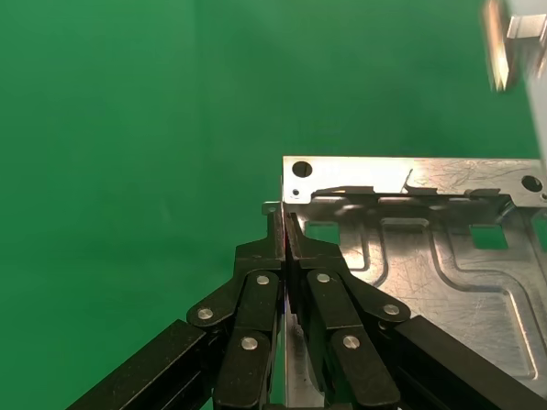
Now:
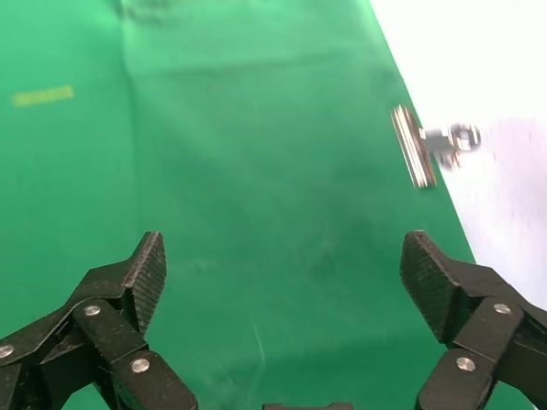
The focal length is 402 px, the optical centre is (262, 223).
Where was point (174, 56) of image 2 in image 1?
out of view
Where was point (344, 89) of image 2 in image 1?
out of view
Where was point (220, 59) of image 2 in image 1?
out of view
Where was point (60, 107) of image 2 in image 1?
out of view
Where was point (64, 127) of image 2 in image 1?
out of view
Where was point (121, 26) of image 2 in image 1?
out of view
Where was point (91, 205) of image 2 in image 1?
[123, 81]
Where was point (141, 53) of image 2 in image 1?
out of view
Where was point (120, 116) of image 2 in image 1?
out of view
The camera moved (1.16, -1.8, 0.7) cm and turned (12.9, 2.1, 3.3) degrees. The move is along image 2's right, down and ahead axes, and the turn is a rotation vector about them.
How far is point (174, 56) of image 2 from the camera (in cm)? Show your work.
Same point in image 1: out of view, so can't triangulate
Depth ≈ 37.6 cm
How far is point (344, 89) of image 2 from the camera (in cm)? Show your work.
Same point in image 1: out of view, so can't triangulate
Depth ≈ 35.9 cm
